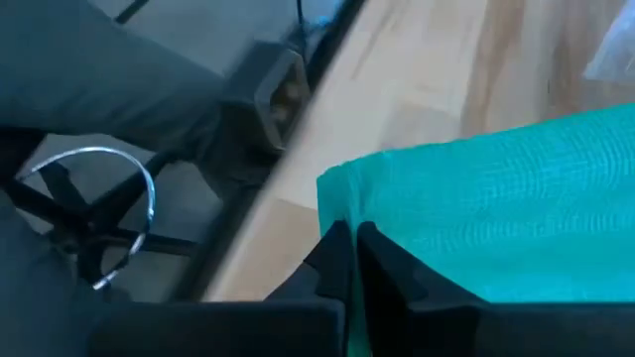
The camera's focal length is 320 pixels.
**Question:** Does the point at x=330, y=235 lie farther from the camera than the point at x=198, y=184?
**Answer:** No

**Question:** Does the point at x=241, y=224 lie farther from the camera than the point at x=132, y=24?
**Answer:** No

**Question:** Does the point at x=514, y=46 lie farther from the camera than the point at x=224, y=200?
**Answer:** Yes

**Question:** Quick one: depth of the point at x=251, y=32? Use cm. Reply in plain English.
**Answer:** In this image, the depth of the point at x=251, y=32 is roughly 146.5 cm.

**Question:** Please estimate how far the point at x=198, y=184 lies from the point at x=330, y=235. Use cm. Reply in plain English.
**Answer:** The segment joining the point at x=198, y=184 and the point at x=330, y=235 has a length of 107.1 cm.

